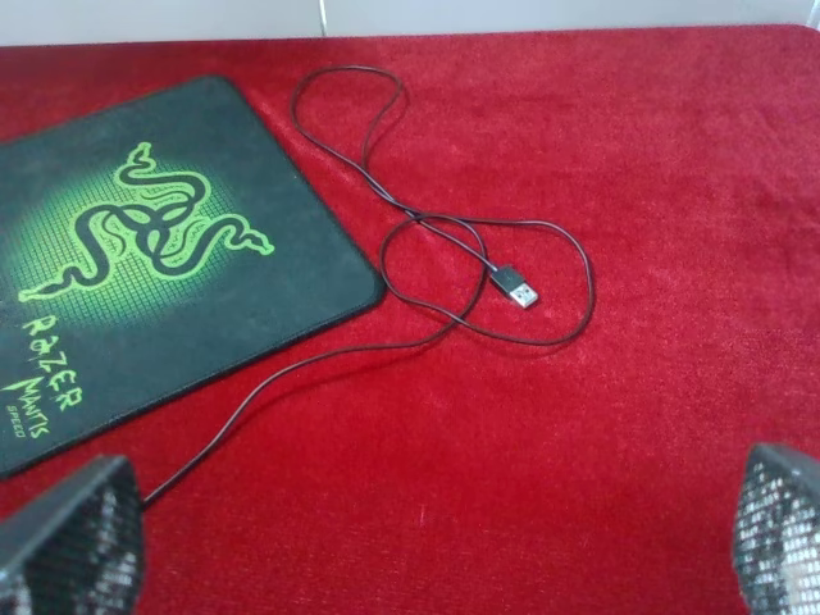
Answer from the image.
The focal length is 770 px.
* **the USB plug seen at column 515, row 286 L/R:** right
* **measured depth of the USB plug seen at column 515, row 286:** 46.0 cm
